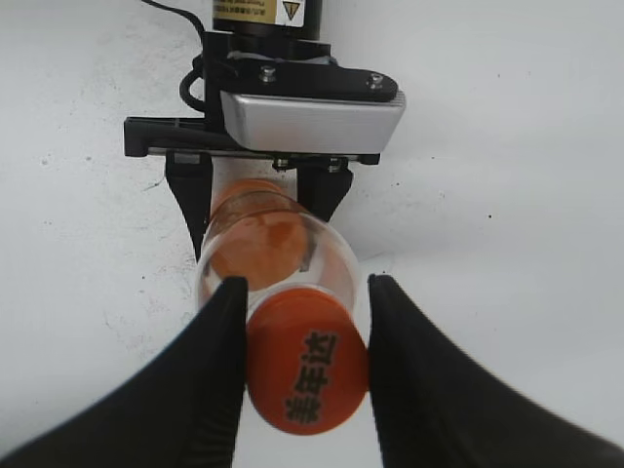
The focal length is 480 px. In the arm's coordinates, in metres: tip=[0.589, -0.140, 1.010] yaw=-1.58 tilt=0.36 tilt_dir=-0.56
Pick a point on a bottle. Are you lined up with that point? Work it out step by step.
Bottle: at (306, 350)
Spot straight below the gripper: (309, 316)
Offset right in the picture ≈ -0.004 m
Offset up in the picture ≈ -0.004 m
Picture right, in the arm's axes = (cos(yaw), sin(yaw)) = (cos(-1.58), sin(-1.58)) = (-0.009, -1.000)
Picture up, in the arm's axes = (-sin(yaw), cos(yaw)) = (1.000, -0.009)
Move = offset right × picture right + offset up × picture up = -0.004 × (-0.009, -1.000) + (-0.004) × (1.000, -0.009) = (-0.004, 0.004) m
Goal = tip + move = (0.589, -0.140) + (-0.004, 0.004) = (0.585, -0.136) m
Distance to move = √((-0.004)² + 0.004²) = 0.006 m
Lined up (within 0.02 m)? 0.006 < 0.02, so yes
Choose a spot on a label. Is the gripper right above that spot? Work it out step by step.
Label: at (276, 15)
Spot straight below the gripper: (309, 316)
Offset right in the picture ≈ 0.011 m (measured parallel to the ground, though from here the point appears left of the landing spot)
Offset up in the picture ≈ 0.107 m
Picture right, in the arm's axes = (cos(yaw), sin(yaw)) = (cos(-1.58), sin(-1.58)) = (-0.009, -1.000)
Picture up, in the arm's axes = (-sin(yaw), cos(yaw)) = (1.000, -0.009)
Move = offset right × picture right + offset up × picture up = 0.011 × (-0.009, -1.000) + 0.107 × (1.000, -0.009) = (0.107, -0.012) m
Goal = tip + move = (0.589, -0.140) + (0.107, -0.012) = (0.696, -0.152) m
Distance to move = √(0.107² + (-0.012)²) = 0.108 m
Lined up (within 0.02 m)? 0.108 ≥ 0.02, so no
